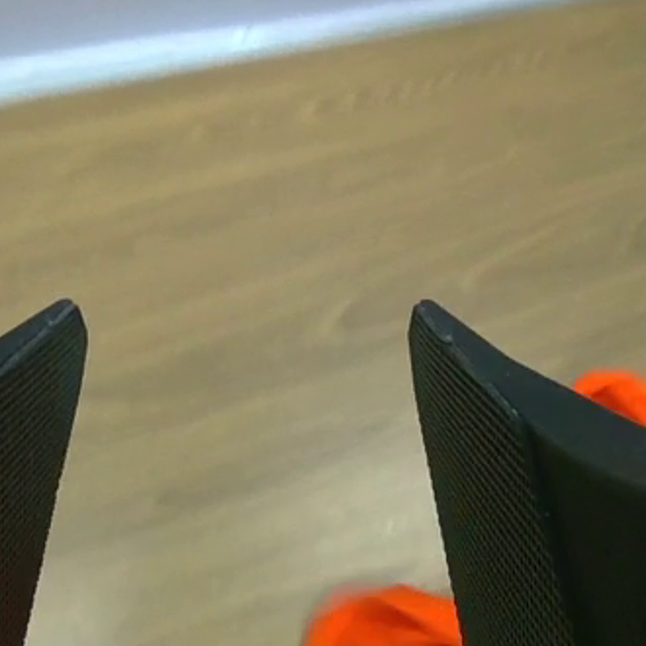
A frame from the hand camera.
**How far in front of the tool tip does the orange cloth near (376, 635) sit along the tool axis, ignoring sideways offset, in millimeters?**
12

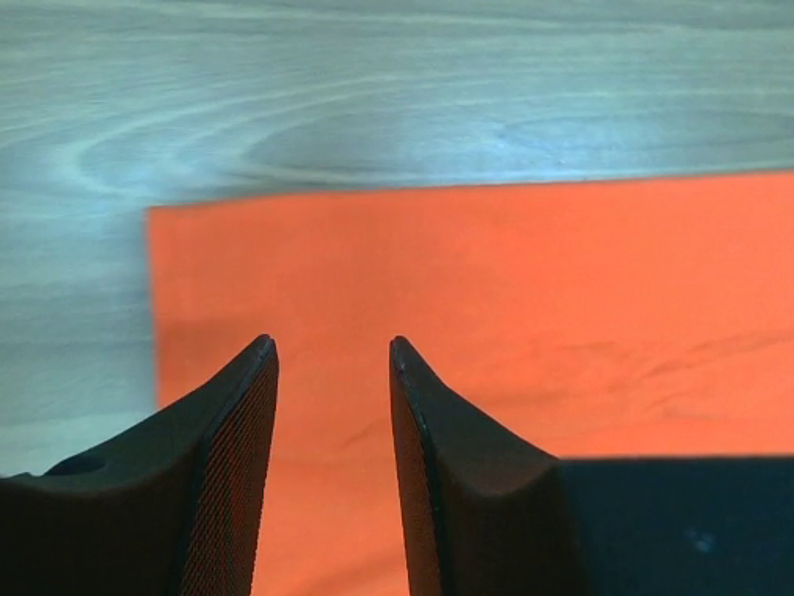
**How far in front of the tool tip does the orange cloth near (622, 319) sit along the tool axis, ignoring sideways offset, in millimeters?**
64

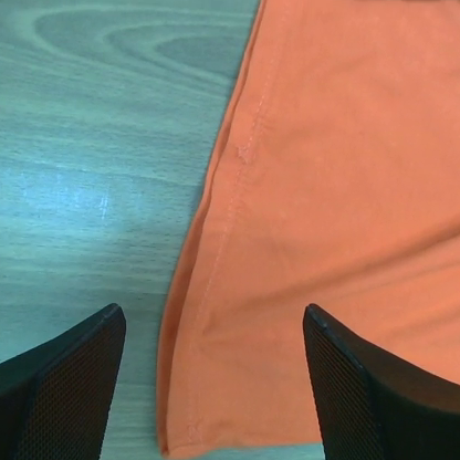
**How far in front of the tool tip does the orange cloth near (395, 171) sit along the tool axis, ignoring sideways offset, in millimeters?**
114

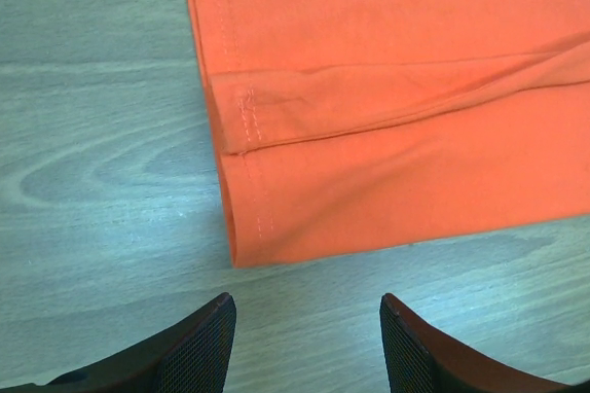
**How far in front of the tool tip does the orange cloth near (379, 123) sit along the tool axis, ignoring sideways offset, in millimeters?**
103

